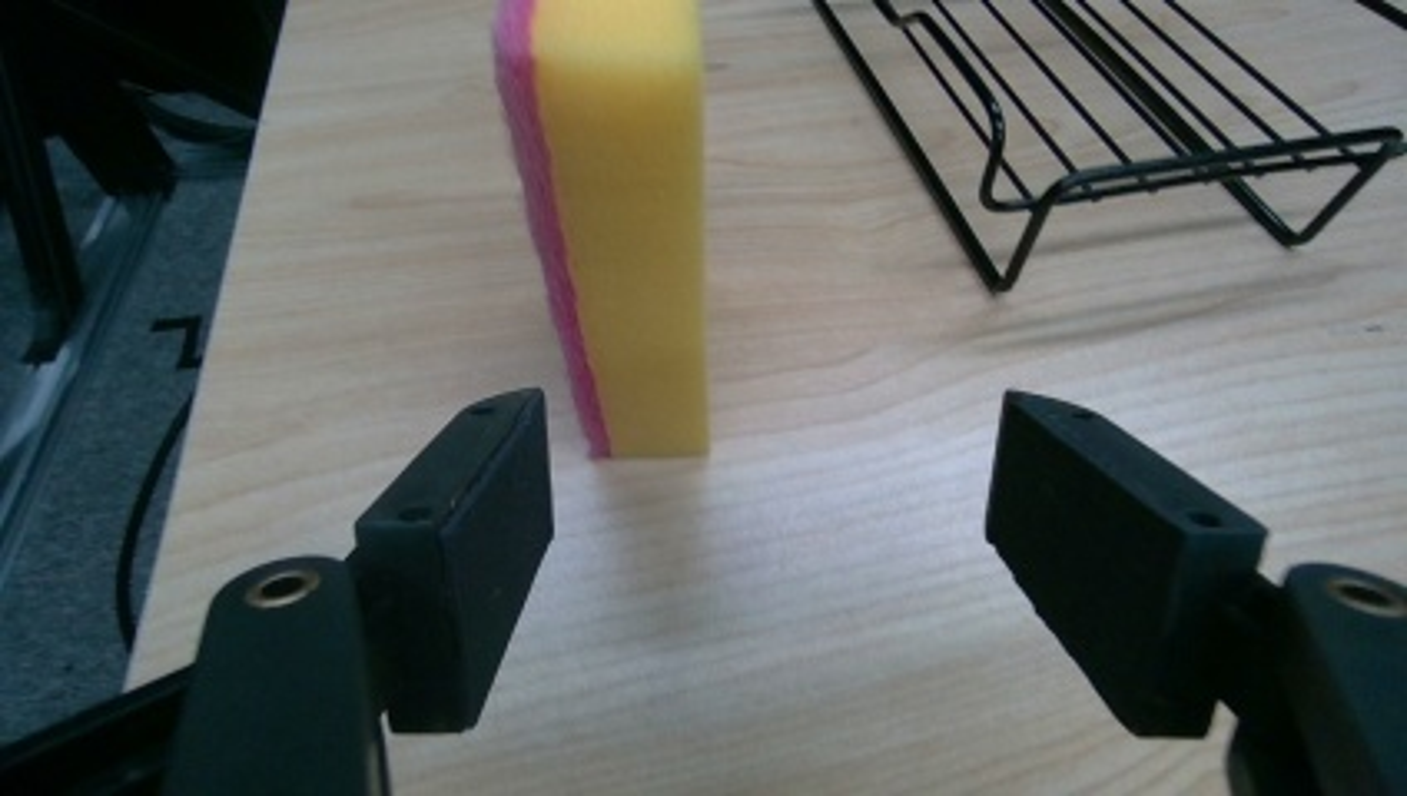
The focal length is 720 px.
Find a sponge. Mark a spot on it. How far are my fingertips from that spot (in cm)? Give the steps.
Where the fingertips would meet: pixel (765, 446), depth ≈ 11.4 cm
Sponge: pixel (598, 58), depth ≈ 10.0 cm
Ahead = object depth − fingertip depth = 10.0 − 11.4 = -1.4 cm
Right of the fingertips ≈ -2.4 cm
Down from the fingertips ≈ -5.5 cm
Straight-line distance = √(ahead² + right² + down²) = √((-1.4)² + (-2.4)² + (-5.5)²) = 6.2 cm
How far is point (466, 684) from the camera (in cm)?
6.9
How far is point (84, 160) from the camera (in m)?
1.106
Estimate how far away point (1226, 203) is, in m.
0.249
